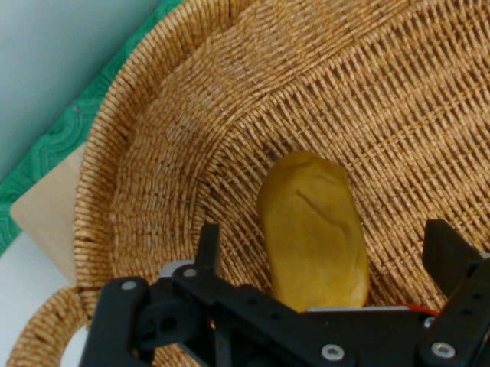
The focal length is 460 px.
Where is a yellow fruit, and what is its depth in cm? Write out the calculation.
Pixel: (315, 230)
Edges: (265, 241), (360, 223)
Size in pixels = √((360 - 265)² + (241 - 223)²) = 97 px
Actual size ≈ 4.6 cm
Depth = focal length × actual size / size in pixels = 460 × 4.6 / 97 = 21.8 cm
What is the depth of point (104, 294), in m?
0.126
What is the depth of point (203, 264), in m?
0.142
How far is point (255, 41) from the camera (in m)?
0.251
